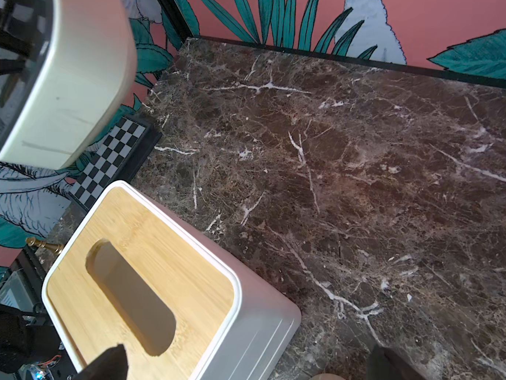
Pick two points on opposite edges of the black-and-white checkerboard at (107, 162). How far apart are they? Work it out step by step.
Real size: about 22.7 cm
Edges: (80, 203), (135, 121)
Size in pixels = sqrt((135 - 80)^2 + (203 - 121)^2) = 99 px
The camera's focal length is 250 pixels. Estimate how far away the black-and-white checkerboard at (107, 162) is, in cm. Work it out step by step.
Depth = focal length * real size / size in pixels = 250 * 22.7 / 99 = 57.3 cm
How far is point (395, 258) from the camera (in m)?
0.342
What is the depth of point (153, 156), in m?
0.605
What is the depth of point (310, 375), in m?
0.333
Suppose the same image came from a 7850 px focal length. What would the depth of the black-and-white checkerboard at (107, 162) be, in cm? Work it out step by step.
Depth = focal length * real size / size in pixels = 7850 * 22.7 / 99 = 1799.9 cm
